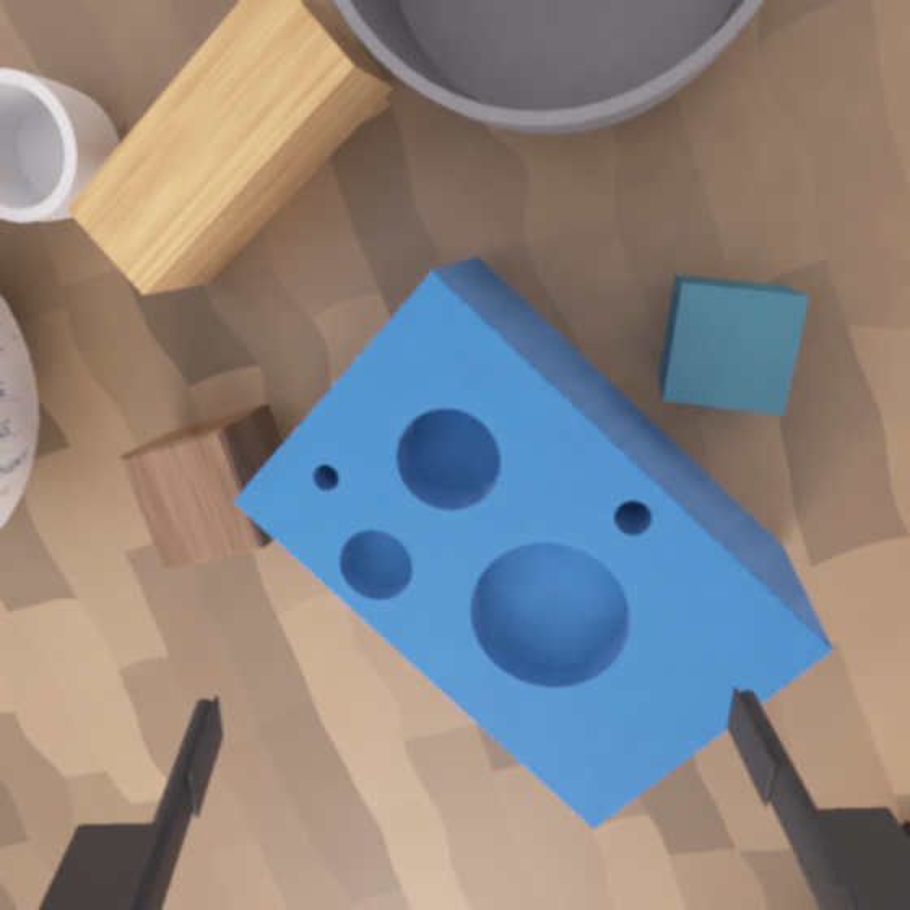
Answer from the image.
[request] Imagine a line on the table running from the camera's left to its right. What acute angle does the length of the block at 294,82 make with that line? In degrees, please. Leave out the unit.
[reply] 42
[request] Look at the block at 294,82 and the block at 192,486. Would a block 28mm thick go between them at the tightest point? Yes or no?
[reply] Yes.
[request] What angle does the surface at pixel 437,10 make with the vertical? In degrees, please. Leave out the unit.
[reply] 90
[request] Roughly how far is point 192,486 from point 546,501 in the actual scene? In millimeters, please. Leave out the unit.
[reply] 134
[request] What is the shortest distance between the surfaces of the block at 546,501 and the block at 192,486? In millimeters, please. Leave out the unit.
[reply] 15
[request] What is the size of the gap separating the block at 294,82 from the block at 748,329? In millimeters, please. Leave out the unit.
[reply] 118
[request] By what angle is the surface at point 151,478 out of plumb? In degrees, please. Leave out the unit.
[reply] 90
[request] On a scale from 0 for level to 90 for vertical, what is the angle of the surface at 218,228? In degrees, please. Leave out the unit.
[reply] 90
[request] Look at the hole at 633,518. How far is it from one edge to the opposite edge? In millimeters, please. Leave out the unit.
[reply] 11
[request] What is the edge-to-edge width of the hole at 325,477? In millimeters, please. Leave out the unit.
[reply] 8
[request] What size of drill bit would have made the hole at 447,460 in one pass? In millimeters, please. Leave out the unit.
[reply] 31
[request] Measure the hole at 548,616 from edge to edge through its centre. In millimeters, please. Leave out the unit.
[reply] 48
